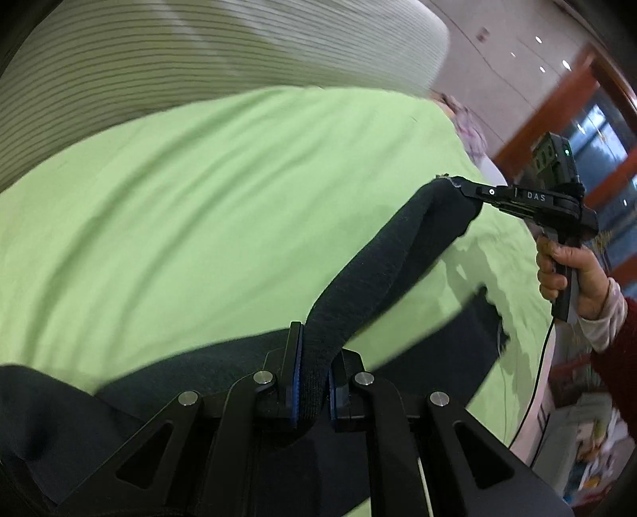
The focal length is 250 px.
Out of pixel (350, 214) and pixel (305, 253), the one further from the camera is pixel (350, 214).
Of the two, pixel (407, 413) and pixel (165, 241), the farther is pixel (165, 241).
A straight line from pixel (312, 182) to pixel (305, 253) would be 0.10 meters long.
